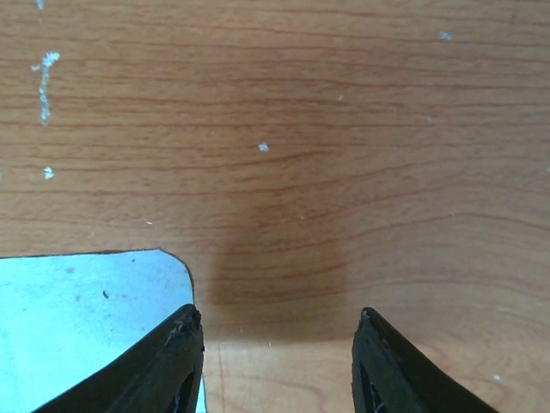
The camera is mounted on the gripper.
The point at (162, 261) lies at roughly 10 cm from the camera.
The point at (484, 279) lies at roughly 11 cm from the camera.
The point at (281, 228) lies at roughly 10 cm from the camera.
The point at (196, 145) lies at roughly 10 cm from the camera.
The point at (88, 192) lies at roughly 10 cm from the camera.
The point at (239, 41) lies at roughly 9 cm from the camera.
